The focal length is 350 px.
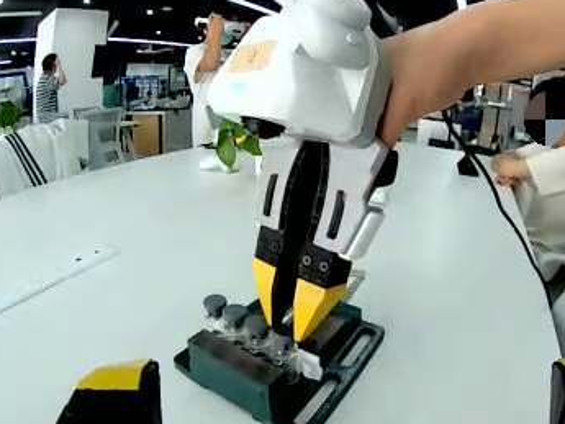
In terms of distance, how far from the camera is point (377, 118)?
170 millimetres

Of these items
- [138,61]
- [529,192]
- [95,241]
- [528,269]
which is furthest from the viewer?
[138,61]

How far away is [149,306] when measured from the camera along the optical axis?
1.166 ft

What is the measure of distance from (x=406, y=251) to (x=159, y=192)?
22.37 inches

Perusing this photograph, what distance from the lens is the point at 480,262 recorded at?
17.88 inches

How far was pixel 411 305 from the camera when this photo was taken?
1.182 feet

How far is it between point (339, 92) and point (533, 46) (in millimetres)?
137

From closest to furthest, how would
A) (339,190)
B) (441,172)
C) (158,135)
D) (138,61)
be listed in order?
(339,190) → (441,172) → (158,135) → (138,61)

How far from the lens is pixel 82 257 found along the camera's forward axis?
1.484 ft

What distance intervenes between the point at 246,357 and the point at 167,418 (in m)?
0.083

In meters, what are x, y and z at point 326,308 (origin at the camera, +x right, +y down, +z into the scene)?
(0.026, 0.059, 0.205)

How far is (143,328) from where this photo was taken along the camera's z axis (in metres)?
0.318

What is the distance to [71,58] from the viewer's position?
4235mm

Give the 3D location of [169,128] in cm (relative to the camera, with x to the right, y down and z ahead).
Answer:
(-155.6, -111.0, 440.7)

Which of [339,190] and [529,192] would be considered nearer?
[339,190]

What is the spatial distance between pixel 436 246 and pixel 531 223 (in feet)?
2.311

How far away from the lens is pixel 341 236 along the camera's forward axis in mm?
187

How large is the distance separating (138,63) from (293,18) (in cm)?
651.2

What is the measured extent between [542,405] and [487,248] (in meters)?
0.352

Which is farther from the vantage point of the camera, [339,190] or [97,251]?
[97,251]

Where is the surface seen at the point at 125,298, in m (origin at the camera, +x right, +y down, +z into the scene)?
(-0.188, 0.098, 0.366)

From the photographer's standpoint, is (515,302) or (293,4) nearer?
(293,4)

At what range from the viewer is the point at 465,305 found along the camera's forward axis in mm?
352
